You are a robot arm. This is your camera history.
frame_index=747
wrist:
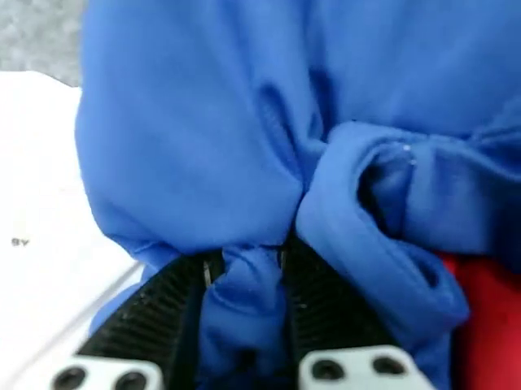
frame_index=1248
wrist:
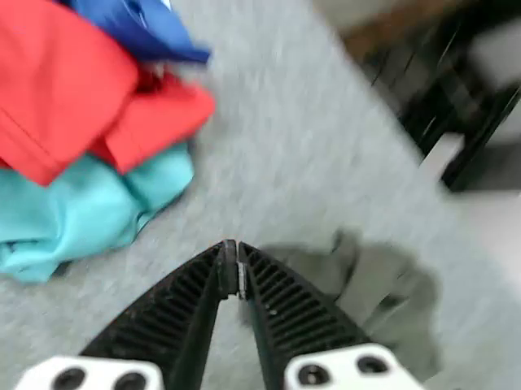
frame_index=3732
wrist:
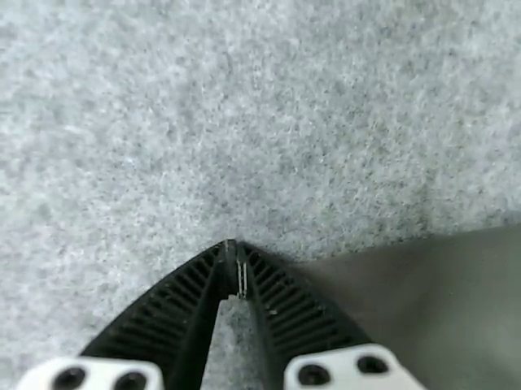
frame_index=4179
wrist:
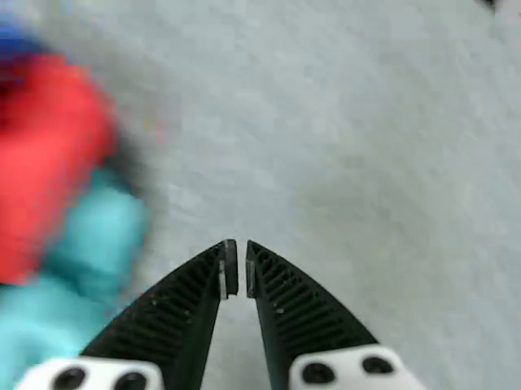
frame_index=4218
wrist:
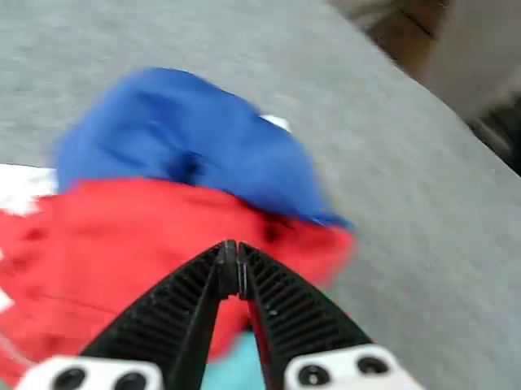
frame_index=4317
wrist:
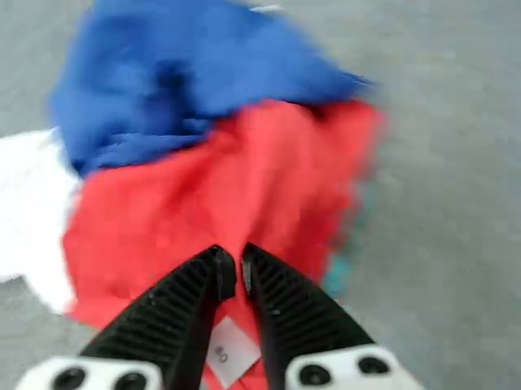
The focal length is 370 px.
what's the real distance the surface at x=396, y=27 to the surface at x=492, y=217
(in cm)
17 cm
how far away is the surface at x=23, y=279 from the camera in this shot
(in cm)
30 cm
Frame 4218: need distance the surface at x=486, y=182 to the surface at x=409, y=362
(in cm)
17 cm
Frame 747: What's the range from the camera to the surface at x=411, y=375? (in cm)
7 cm
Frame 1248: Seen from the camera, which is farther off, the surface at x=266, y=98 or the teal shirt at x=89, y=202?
the surface at x=266, y=98
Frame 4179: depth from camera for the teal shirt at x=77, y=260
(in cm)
20 cm
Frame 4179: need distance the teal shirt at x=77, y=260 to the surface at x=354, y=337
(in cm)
16 cm
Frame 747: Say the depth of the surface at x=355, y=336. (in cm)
8 cm
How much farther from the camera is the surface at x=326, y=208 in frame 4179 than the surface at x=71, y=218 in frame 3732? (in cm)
12 cm
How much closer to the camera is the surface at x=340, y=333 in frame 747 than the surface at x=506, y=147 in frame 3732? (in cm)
5 cm
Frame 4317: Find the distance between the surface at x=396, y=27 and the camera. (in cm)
30 cm
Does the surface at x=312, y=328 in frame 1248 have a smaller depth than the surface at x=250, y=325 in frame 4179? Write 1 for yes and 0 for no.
1
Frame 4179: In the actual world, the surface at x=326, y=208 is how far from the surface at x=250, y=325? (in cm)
9 cm
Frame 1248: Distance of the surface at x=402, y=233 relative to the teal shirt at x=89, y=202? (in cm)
32 cm
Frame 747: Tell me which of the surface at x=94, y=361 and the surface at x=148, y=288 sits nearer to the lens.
the surface at x=94, y=361
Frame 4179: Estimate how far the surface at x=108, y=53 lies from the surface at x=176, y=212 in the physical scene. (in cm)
10 cm
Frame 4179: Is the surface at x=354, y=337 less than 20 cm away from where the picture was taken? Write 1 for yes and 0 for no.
1
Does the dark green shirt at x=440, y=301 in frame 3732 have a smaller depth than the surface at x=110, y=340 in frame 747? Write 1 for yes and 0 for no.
0
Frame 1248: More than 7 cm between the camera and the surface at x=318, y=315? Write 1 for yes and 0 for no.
1
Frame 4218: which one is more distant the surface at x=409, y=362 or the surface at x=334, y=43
the surface at x=334, y=43
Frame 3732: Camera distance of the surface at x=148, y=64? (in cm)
11 cm
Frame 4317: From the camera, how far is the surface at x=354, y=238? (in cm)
29 cm
